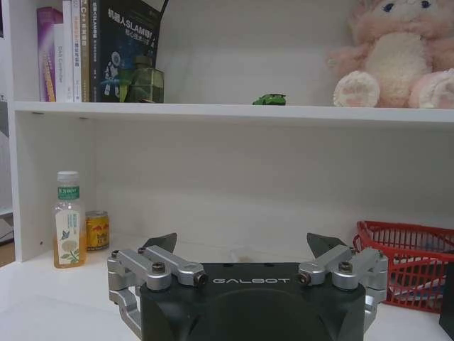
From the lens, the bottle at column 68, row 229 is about 58 centimeters away.
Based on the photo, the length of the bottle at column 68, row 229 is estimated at 21 centimeters.
